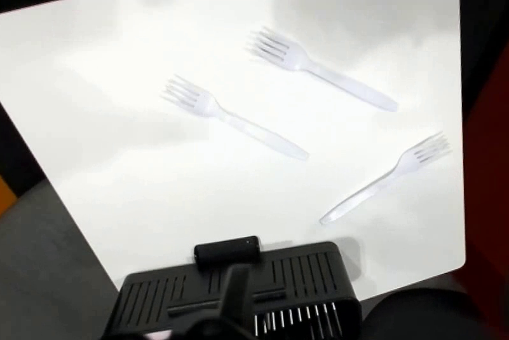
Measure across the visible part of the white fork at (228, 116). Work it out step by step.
True size: about 15.7 cm
Edge pixels: (166, 84), (306, 158)
Size in the image = sqrt((306 - 166)^2 + (158 - 84)^2) = 158 px
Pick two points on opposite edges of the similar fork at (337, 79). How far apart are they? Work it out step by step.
True size: about 15.9 cm
Edge pixels: (254, 38), (397, 109)
Size in the image = sqrt((397 - 254)^2 + (109 - 38)^2) = 160 px
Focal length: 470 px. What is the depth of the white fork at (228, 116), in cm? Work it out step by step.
Distance = focal length * true size / size in the image = 470 * 15.7 / 158 = 46.7 cm
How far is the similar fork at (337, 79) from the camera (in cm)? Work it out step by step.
Distance = focal length * true size / size in the image = 470 * 15.9 / 160 = 46.7 cm
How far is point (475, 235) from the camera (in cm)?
84.3
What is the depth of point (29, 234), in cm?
80.4
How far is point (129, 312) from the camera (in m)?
0.459
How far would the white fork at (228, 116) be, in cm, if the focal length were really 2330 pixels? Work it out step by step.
Distance = focal length * true size / size in the image = 2330 * 15.7 / 158 = 231.5 cm
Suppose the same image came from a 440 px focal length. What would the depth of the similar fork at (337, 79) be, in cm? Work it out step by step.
Distance = focal length * true size / size in the image = 440 * 15.9 / 160 = 43.7 cm
